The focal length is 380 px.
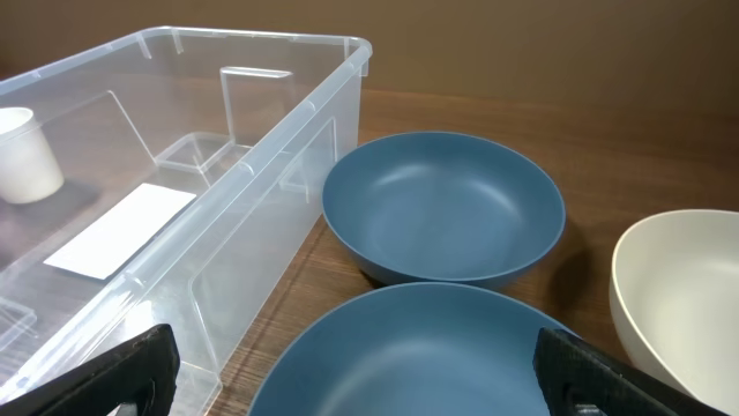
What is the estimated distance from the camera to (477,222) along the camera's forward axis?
1.182 feet

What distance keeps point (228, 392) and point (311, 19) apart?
52.9 centimetres

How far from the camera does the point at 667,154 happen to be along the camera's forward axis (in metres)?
0.444

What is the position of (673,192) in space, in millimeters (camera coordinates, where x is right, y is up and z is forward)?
(322, 15, 388)

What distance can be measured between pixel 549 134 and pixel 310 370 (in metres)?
0.425

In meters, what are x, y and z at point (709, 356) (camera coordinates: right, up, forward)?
(0.229, -0.100, 0.248)

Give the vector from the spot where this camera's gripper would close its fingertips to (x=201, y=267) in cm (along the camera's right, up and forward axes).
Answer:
(-8.5, 0.3, 9.8)

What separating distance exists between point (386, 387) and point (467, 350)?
58mm

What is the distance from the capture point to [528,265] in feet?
0.835

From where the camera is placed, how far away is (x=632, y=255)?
26.8cm

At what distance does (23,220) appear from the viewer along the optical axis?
0.338 m

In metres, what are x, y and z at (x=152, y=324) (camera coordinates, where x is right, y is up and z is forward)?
(-0.098, -0.054, 0.170)

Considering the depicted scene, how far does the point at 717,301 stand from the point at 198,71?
1.707 ft

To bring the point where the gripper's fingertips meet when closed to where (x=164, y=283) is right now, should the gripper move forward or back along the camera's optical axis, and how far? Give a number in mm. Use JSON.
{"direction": "forward", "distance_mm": 74}

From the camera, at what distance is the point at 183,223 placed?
178 millimetres

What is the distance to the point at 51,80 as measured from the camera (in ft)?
1.095

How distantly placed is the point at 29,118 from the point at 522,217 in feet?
1.464

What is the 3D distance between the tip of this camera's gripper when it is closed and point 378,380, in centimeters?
16.0

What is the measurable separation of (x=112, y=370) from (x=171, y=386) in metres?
0.026

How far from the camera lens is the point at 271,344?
266 mm

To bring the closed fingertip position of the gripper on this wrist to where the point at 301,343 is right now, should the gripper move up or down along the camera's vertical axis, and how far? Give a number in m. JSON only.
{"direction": "down", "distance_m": 0.045}

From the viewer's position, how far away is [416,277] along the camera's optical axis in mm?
250

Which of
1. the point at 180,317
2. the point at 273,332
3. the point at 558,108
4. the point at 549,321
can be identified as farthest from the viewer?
the point at 558,108

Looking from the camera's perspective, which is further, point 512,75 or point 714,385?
point 512,75

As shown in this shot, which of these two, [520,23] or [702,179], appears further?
[520,23]

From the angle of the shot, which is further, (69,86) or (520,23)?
(520,23)

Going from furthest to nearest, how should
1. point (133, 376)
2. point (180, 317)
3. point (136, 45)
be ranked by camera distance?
point (136, 45) → point (180, 317) → point (133, 376)
